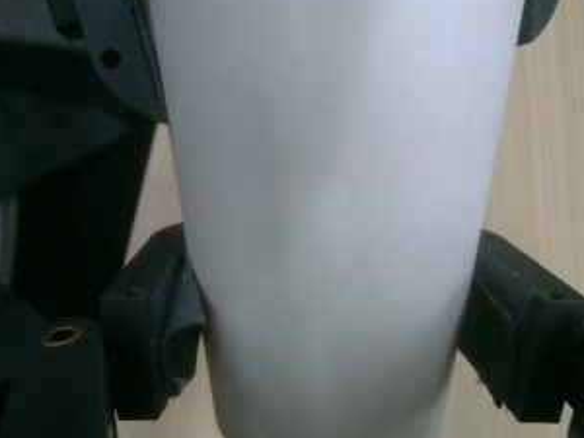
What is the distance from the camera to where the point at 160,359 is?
0.225ft

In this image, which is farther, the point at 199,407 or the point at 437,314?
the point at 199,407

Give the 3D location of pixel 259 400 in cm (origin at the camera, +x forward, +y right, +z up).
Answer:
(7.7, -0.6, -3.3)

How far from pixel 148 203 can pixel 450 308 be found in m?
0.138

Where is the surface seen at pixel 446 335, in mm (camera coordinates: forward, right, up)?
(77, 28, -21)

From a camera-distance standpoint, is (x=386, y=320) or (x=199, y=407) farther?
(x=199, y=407)

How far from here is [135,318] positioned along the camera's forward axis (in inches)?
2.53

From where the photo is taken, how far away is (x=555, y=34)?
0.844ft

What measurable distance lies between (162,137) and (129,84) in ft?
0.387

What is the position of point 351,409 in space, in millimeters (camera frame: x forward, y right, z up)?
(75, 10, -34)

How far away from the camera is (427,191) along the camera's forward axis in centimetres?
6.1

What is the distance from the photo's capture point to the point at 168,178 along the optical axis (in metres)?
0.183

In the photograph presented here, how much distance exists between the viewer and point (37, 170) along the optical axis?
0.268m

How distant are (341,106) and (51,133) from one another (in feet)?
0.959

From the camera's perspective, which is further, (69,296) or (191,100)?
(69,296)

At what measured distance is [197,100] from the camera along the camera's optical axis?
2.36 inches

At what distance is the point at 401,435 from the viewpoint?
8.1 cm

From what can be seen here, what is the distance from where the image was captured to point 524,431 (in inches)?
7.30

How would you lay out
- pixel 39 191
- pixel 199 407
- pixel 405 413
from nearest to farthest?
1. pixel 405 413
2. pixel 199 407
3. pixel 39 191

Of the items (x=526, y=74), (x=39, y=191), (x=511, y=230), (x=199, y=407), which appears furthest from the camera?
(x=39, y=191)

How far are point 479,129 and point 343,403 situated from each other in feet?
0.165

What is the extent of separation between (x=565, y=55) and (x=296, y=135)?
0.887ft

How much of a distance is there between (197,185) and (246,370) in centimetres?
3.5
